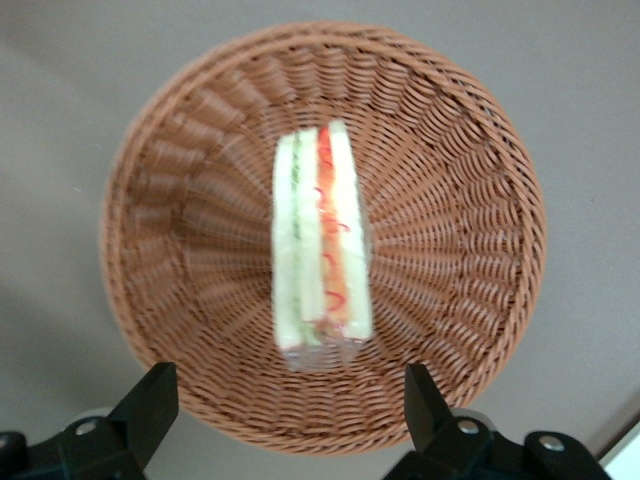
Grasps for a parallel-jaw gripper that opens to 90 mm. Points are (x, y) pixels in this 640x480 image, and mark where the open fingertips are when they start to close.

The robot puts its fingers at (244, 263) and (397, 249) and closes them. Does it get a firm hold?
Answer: Yes

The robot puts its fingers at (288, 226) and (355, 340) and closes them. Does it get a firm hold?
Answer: No

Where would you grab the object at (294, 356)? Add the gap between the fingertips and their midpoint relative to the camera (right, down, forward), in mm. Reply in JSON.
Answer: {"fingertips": [[254, 236], [382, 225]], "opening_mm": 70, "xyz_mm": [-2, -8, 211]}

